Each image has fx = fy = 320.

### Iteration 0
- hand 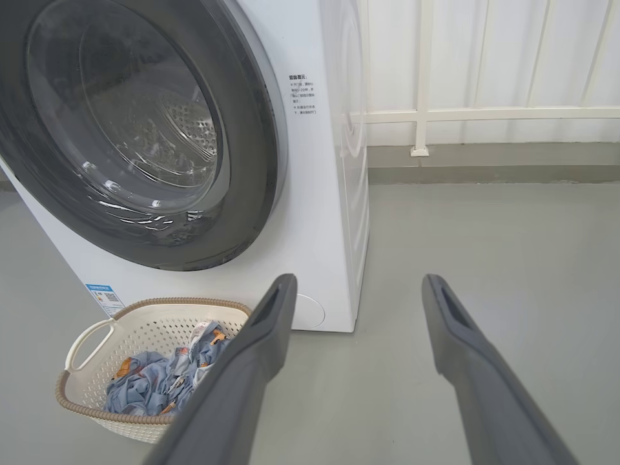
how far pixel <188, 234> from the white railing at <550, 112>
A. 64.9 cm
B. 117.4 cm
B. 117.4 cm
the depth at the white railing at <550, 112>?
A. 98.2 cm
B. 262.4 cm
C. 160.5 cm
A. 98.2 cm
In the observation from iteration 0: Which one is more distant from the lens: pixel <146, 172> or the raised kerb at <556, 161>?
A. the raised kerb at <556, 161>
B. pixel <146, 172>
A. the raised kerb at <556, 161>
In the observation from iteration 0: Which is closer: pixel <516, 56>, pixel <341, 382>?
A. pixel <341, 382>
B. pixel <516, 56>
A. pixel <341, 382>

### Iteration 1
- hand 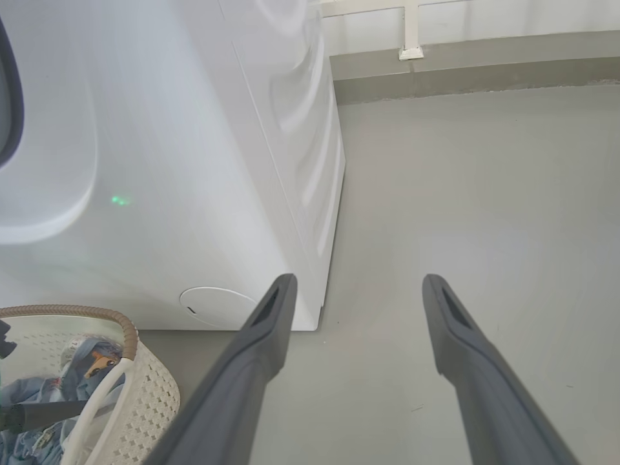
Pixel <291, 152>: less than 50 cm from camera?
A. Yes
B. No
A. Yes
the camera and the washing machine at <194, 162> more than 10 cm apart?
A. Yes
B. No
A. Yes
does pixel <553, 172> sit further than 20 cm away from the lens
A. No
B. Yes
B. Yes
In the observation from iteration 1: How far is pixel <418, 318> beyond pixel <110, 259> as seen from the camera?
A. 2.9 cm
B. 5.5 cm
B. 5.5 cm
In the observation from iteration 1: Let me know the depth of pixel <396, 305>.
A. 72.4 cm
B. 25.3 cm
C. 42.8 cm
C. 42.8 cm
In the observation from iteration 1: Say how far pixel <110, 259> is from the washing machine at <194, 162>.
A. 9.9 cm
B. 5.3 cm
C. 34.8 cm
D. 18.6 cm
D. 18.6 cm
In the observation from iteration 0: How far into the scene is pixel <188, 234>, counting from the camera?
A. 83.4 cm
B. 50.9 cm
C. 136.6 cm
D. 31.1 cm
B. 50.9 cm
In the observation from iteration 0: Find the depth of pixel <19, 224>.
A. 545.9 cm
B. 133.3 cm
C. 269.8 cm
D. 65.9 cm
B. 133.3 cm
